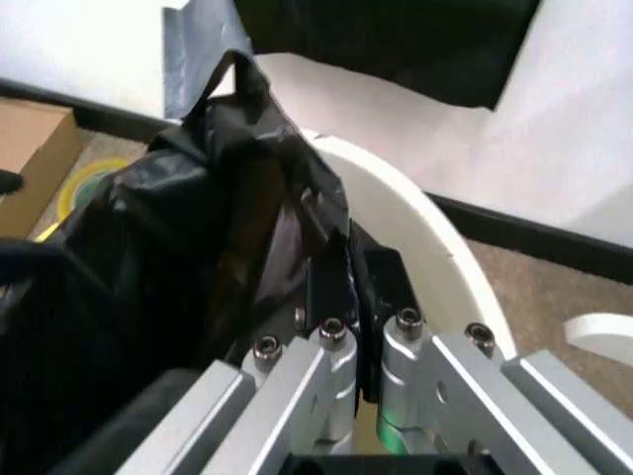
(1) Distance of point 560,253 from the lens? Answer in a sentence.
Solution: The camera sees point 560,253 at a depth of 0.51 m.
(2) Distance of point 402,327 from the lens? Answer in a sentence.
Solution: The camera sees point 402,327 at a depth of 0.09 m.
(3) Distance of point 45,116 from the lens? Answer in a sentence.
Solution: The camera sees point 45,116 at a depth of 0.56 m.
(4) Distance of point 320,51 from the lens? Answer in a sentence.
Solution: The camera sees point 320,51 at a depth of 0.36 m.
(5) Distance of point 393,198 from the lens? Answer in a sentence.
Solution: The camera sees point 393,198 at a depth of 0.22 m.
(6) Distance of point 277,77 from the lens? Answer in a sentence.
Solution: The camera sees point 277,77 at a depth of 0.47 m.
(7) What is the distance between the camera and point 270,22? Answer in a sentence.
Solution: Point 270,22 appears at a camera distance of 0.36 m.
